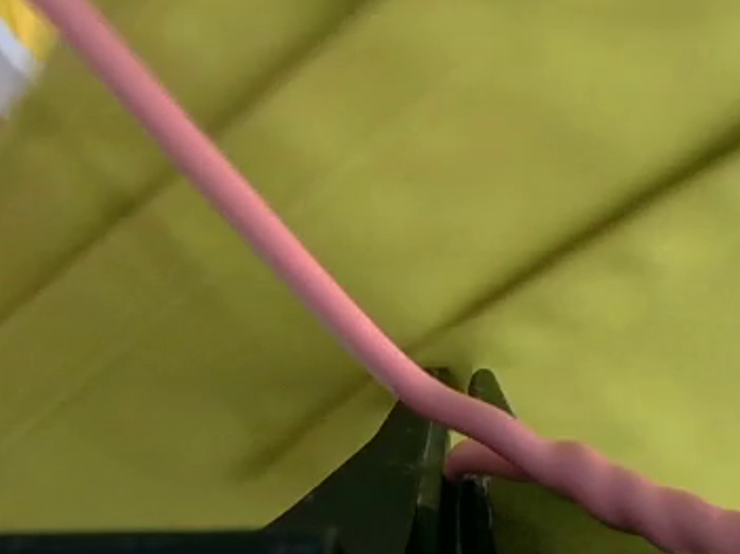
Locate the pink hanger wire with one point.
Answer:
(291,266)

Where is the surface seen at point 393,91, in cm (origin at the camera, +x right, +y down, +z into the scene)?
(0.4, -3.0, 13.2)

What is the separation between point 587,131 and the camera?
0.435ft

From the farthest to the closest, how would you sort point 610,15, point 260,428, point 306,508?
point 260,428, point 610,15, point 306,508

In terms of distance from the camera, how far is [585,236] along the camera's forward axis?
0.460ft

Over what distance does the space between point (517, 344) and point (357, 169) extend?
0.137 ft

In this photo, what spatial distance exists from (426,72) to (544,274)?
40 millimetres

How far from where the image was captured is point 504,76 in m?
0.13

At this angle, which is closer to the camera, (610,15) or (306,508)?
(306,508)

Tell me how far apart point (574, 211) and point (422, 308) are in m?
0.03

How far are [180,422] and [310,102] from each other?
0.07 m

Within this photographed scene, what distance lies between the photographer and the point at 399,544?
0.07 meters

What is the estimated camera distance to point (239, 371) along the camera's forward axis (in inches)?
6.01

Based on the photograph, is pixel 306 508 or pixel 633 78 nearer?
pixel 306 508

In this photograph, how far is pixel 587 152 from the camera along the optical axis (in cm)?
13.4

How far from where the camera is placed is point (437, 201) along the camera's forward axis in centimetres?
13.8

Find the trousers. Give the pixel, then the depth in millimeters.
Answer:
(713, 137), 132 millimeters

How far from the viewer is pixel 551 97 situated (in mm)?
131

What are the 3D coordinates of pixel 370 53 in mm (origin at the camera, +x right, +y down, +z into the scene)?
(0, -35, 129)
